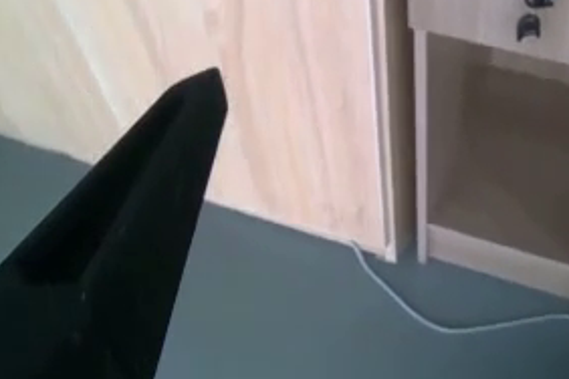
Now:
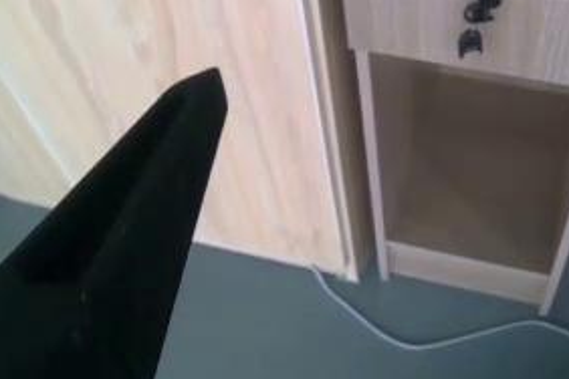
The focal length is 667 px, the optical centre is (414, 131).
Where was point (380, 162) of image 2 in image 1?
[428, 143]
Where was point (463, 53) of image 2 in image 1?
[520, 37]
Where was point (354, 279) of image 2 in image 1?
[392, 259]
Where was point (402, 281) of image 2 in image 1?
[439, 265]
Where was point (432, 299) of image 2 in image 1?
[468, 285]
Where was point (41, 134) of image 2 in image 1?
[107, 95]
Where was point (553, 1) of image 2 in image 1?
out of view
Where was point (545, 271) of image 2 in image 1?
out of view
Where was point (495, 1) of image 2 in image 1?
out of view
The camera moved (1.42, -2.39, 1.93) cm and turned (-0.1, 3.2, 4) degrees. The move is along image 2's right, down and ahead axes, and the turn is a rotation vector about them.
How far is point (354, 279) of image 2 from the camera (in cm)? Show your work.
Match in image 1: (392, 259)
Lens distortion: small
Corrected for the turn = (392, 259) rotated by (0.1, -3.2, -4) degrees = (364, 261)
Shift in y = 261 - 279 = -18 px
Pixels from centre = 261 - 131 = 130 px
Depth = (focal length · move down - pixels from centre · move ahead) / shift = (667 · (-2.39) - 130 · 1.93) / (-18) = (-1594.13 - 250.9) / (-18) = -1845.03 / (-18) = 102.5 cm
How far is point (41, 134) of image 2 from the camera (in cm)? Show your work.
Match in image 1: (107, 95)
Lens distortion: small
Corrected for the turn = (107, 95) rotated by (0.1, -3.2, -4) degrees = (59, 116)
Shift in x = 59 - 41 = 18 px
Pixels from centre = 59 - 414 = -355 px
Depth = (focal length · move right - pixels from centre · move ahead) / shift = (667 · 1.42 - (-355) · 1.93) / 18 = (947.14 - (-685.15)) / 18 = 1632.29 / 18 = 90.7 cm
